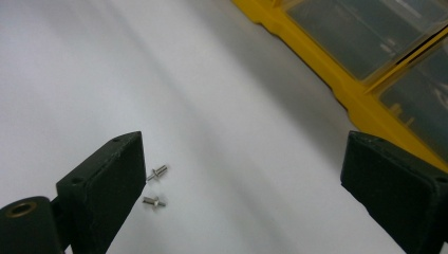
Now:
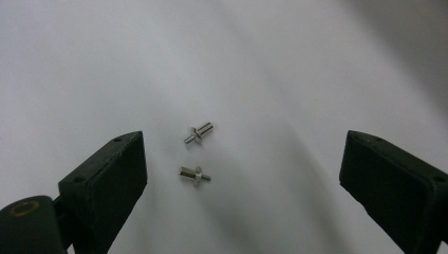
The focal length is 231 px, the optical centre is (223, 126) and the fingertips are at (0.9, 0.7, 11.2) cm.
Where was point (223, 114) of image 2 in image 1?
[176, 158]
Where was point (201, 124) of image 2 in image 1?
[159, 166]
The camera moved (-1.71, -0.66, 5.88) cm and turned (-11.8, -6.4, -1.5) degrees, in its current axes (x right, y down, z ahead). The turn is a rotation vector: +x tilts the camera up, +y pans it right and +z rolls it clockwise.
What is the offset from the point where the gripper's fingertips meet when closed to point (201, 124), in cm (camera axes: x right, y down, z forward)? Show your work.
Match in image 1: (159, 166)
Lens distortion: small
Corrected for the turn = (159, 166) rotated by (11.8, 6.4, 1.5) degrees = (186, 116)
Disparity in x = 186 − 201 = -15 px
Pixels from centre = 186 − 223 = -37 px
Depth = (focal length × move right − pixels from centre × move ahead) / disparity = (231 × (-1.71) − (-37) × 5.88) / (-15) = (-395.01 − (-217.56)) / (-15) = -177.45 / (-15) = 11.8 cm
Right of the camera = (x − centre x) × depth / focal length = (201 − 223) × 11.8 / 231 = -1.1 cm
Down from the camera = (y − centre y) × depth / focal length = (124 − 126) × 11.8 / 231 = -0.1 cm
Offset = (right, down, depth) − fingertips = (-1.1, -0.1, 11.8) − (0.9, 0.7, 11.2) = (-2.0, -0.8, 0.6) cm
Between the fingers? maybe
